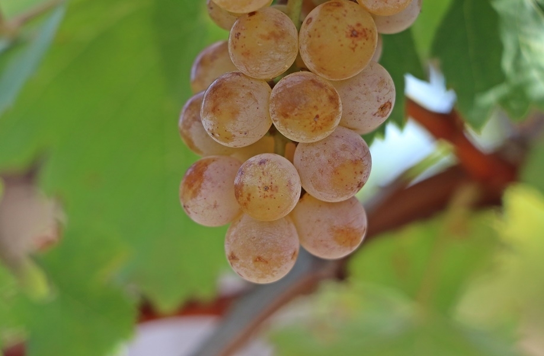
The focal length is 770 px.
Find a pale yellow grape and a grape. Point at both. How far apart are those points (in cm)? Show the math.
Pale yellow grape: pixel (333, 165), depth ≈ 16.5 cm
Grape: pixel (261, 248), depth ≈ 16.7 cm
Difference across the image ≈ 2.4 cm
Depth difference = 16.7 − 16.5 = 0.2 cm
Total distance = √(difference across the image² + depth difference²) = √(2.4² + 0.2²) = 2.4 cm
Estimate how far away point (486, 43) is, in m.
0.22
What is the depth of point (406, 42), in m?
0.22
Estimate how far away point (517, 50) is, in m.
0.21
